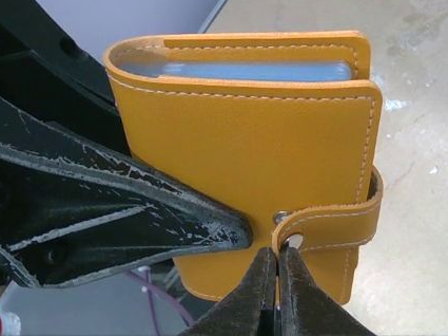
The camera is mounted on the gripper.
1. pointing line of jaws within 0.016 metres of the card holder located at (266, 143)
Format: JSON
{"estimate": false}
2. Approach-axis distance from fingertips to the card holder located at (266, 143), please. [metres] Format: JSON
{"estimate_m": 0.014}
